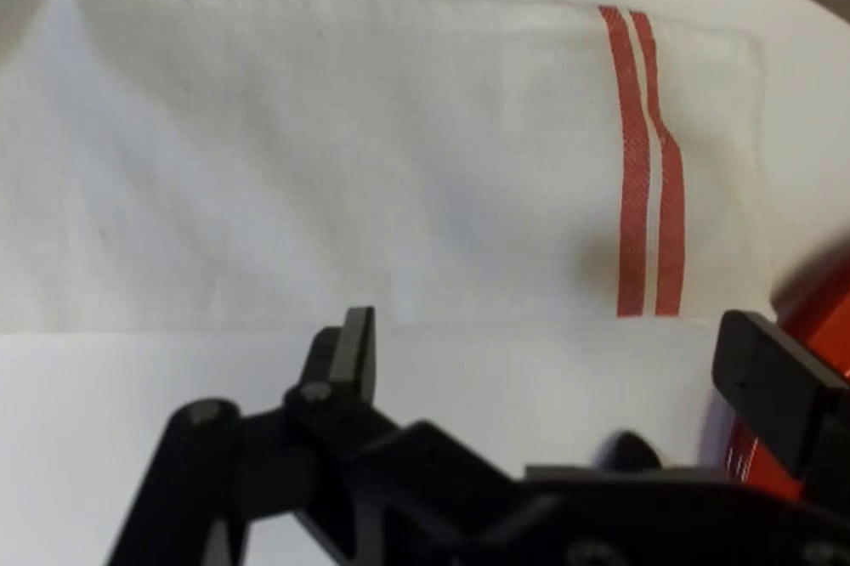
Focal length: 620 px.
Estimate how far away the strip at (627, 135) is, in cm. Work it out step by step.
Physical size ≈ 12.8 cm
Endpoints: (620, 14), (638, 314)
Size in pixels = √((638 - 620)² + (314 - 14)²) = 301 px
Distance from the camera = focal length × physical size / size in pixels = 620 × 12.8 / 301 = 26.4 cm
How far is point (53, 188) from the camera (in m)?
0.222
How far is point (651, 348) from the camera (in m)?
0.277
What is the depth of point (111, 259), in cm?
22.8
